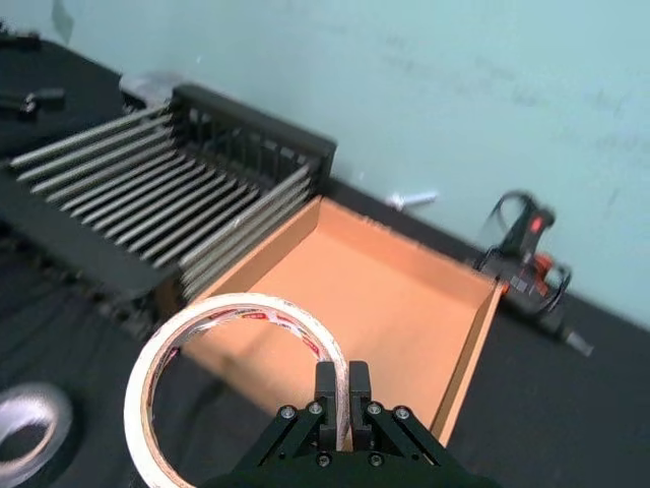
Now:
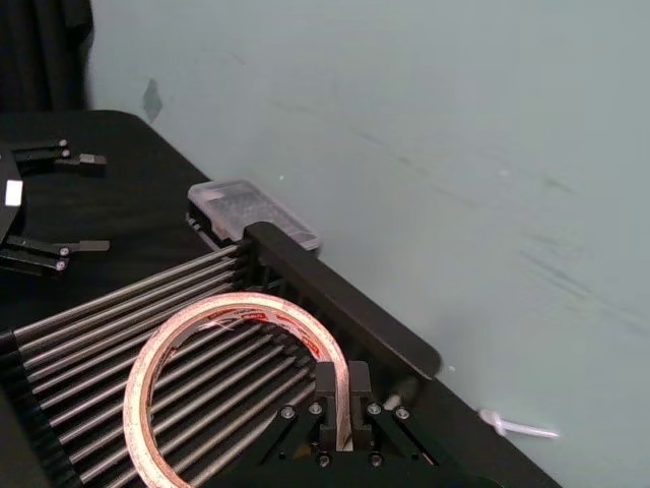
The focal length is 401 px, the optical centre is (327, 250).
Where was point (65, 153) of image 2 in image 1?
[1, 29]
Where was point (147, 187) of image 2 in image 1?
[82, 94]
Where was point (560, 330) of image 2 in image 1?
[420, 109]
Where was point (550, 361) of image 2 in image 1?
[420, 136]
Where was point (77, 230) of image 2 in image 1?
[29, 130]
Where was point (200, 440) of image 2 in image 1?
[173, 232]
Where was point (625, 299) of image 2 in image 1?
[451, 66]
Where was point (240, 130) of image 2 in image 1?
[152, 24]
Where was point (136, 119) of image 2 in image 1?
[51, 44]
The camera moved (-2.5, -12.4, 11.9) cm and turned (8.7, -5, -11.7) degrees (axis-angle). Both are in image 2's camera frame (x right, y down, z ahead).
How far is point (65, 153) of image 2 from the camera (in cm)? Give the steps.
Match in image 1: (1, 29)
Lens distortion: small
With the camera's turn undone = (1, 29) rotated by (-8.7, 5, 11.7) degrees = (114, 63)
Disparity in y = 63 − 153 = -90 px
Pixels from centre = 63 − 250 = -187 px
Depth = (focal length × move down − pixels from centre × move ahead) / disparity = (401 × (-12.4) − (-187) × 11.9) / (-90) = (-4972.4 − (-2225.3)) / (-90) = -2747.1 / (-90) = 30.5 cm
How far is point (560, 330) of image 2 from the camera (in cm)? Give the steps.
Match in image 1: (420, 109)
Lens distortion: small
With the camera's turn undone = (420, 109) rotated by (-8.7, 5, 11.7) degrees = (474, 196)
Disparity in y = 196 − 330 = -134 px
Pixels from centre = 196 − 250 = -54 px
Depth = (focal length × move down − pixels from centre × move ahead) / disparity = (401 × (-12.4) − (-54) × 11.9) / (-134) = (-4972.4 − (-642.6)) / (-134) = -4329.8 / (-134) = 32.3 cm
